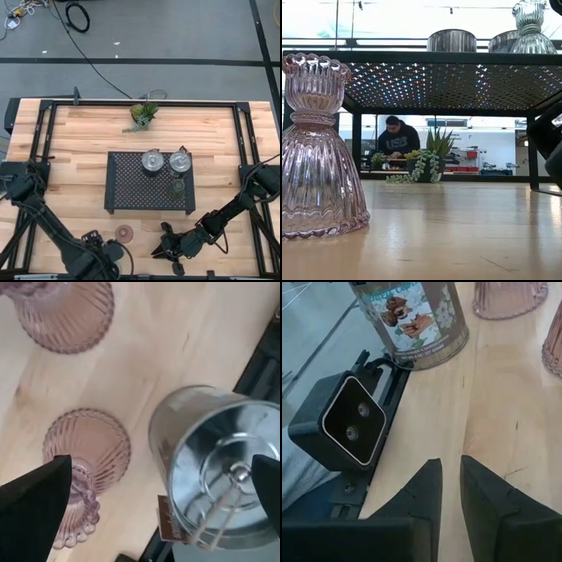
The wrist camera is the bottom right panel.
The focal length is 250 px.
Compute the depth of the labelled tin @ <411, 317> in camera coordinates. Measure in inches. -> 7.3
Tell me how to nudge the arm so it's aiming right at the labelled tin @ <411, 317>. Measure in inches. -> left by 0.9, up by 2.5
